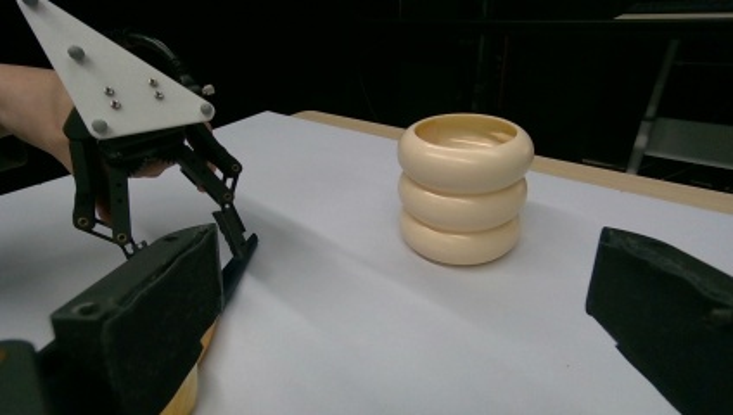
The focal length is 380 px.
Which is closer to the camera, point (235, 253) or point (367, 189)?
point (235, 253)

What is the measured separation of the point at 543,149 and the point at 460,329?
154.2 cm

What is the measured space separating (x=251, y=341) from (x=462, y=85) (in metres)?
1.583

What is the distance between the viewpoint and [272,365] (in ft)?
0.770

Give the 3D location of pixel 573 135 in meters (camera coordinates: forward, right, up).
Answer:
(1.421, 0.787, 0.272)

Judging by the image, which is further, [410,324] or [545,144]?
[545,144]

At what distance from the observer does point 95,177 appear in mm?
237

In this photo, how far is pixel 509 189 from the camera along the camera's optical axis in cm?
26.9

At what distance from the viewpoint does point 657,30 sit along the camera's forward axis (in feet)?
2.737

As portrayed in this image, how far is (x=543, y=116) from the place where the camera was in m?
1.536

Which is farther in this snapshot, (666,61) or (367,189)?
(666,61)

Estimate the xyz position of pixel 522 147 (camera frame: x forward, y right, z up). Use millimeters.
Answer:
(263, 110, 42)

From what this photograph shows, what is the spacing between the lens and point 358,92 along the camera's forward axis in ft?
4.820

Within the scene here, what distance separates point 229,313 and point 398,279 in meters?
0.129

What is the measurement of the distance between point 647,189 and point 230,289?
45.2cm

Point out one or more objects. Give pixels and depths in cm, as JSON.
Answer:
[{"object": "cup", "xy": [465, 189], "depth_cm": 26.0}]

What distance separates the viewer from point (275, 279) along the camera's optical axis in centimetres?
30.6

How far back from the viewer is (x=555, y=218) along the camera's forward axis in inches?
13.83
